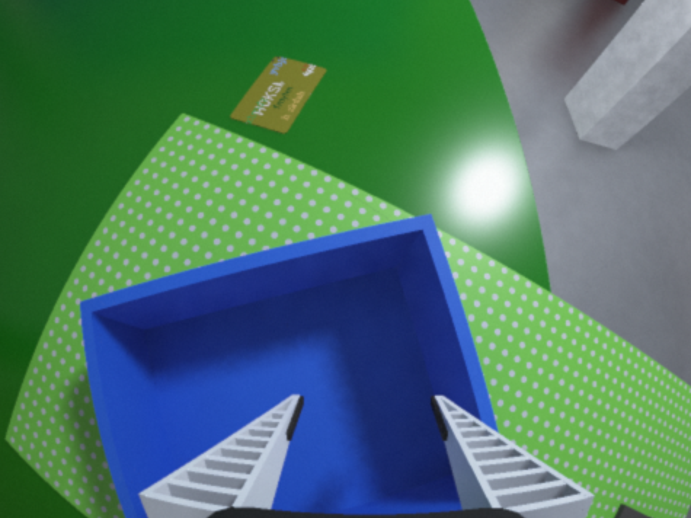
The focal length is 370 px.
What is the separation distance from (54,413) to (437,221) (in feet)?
1.087

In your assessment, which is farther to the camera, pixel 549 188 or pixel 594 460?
pixel 549 188

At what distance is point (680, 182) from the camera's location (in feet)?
3.850

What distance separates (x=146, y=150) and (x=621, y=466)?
1.614ft

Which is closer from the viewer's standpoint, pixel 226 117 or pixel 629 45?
pixel 226 117

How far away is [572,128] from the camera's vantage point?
1.159 metres

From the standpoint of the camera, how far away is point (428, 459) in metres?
0.210

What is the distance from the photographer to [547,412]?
226mm

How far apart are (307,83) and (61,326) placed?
0.288m

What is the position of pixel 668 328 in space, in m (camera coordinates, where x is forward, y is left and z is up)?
(0.937, -1.167, -0.222)

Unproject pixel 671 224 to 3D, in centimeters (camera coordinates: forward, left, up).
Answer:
(108.3, -134.0, 17.8)

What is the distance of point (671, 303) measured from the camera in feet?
3.181

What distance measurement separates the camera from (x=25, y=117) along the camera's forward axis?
11.08 inches

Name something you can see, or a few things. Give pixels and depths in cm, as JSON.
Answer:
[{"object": "card", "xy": [278, 95], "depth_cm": 29.6}, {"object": "bin", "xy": [280, 341], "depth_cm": 22.8}]

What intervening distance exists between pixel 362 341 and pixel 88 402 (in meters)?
0.206

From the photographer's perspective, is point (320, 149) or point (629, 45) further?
point (629, 45)

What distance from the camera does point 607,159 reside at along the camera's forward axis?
3.723 ft

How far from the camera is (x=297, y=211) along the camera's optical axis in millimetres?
260
